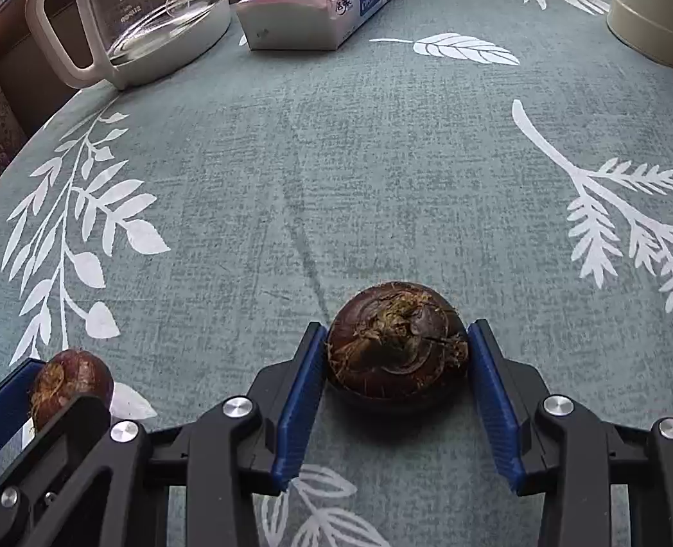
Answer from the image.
[request] Distance, the spot at pixel (559, 390) to the spot at pixel (438, 179) in inches? A rough figure will do. Number only.
[reply] 4
[request] Distance, the spot at pixel (91, 330) to the spot at pixel (387, 135) in inches? A rough figure will do. Number only.
[reply] 7
[request] Distance, the spot at pixel (178, 479) to the spot at pixel (481, 196) in inches? A rough figure will do. Number only.
[reply] 6
[request] Of the spot at pixel (178, 479) and the spot at pixel (481, 196), which is a longer way from the camera?
[reply] spot at pixel (481, 196)
[request] Along the viewing direction, how far away is the spot at pixel (91, 330) in inches? A rough figure will do. Number only.
[reply] 7
[request] Estimate how far from the lens the spot at pixel (462, 148) is. Use inches. A rough figure will do. Number only.
[reply] 7
[request] How far from the camera would you say the spot at pixel (387, 135) is in inches? A rough figure will do. Number only.
[reply] 7
[request] how far away is the spot at pixel (438, 179) from the camera in this shot
Use inches. A rough figure will do. Number only.
[reply] 6
